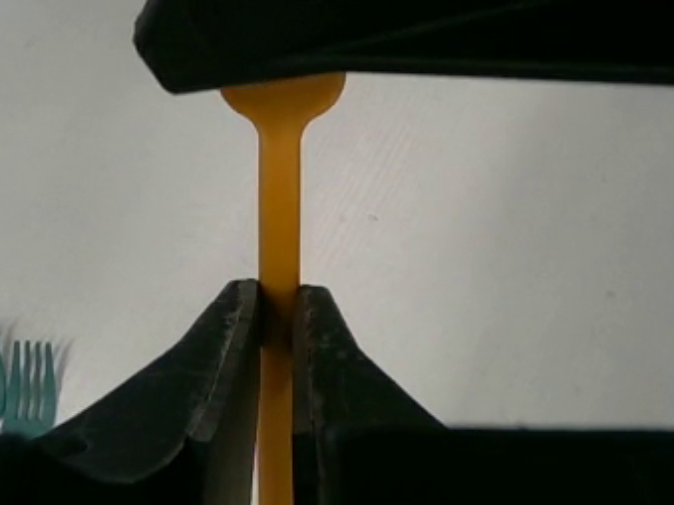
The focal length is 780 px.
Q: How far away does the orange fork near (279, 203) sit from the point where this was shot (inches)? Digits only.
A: 5.3
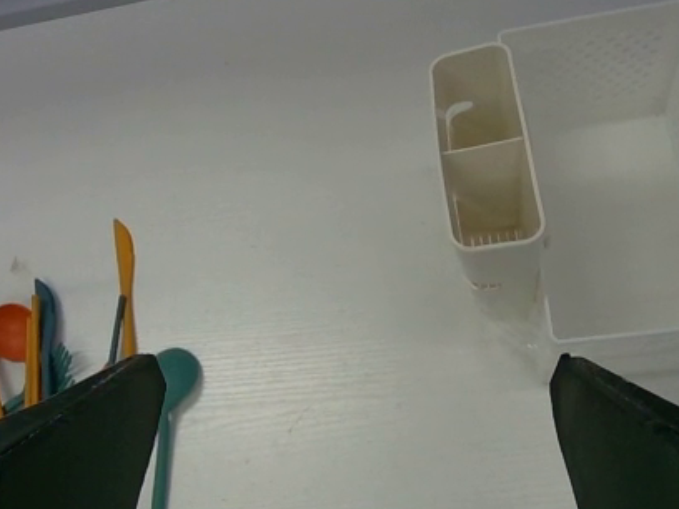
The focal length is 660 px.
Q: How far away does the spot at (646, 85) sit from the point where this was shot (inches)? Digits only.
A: 17.3
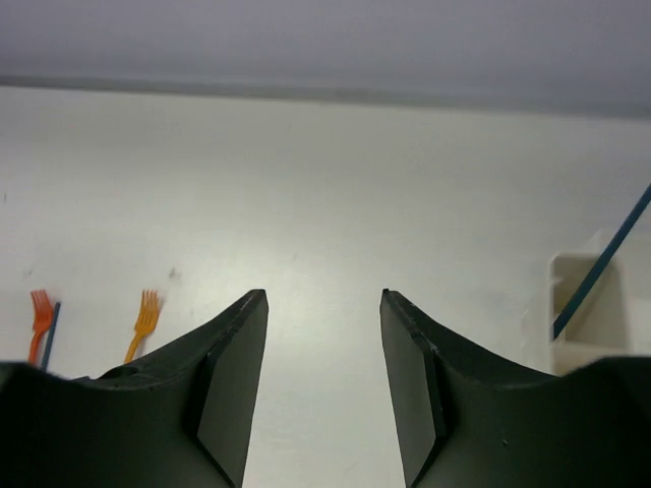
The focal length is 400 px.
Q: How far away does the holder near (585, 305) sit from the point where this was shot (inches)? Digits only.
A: 11.0
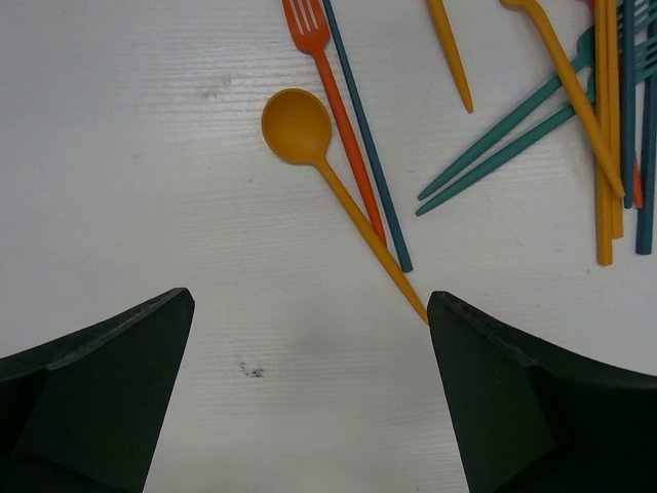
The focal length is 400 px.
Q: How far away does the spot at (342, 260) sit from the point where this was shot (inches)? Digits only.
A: 10.4
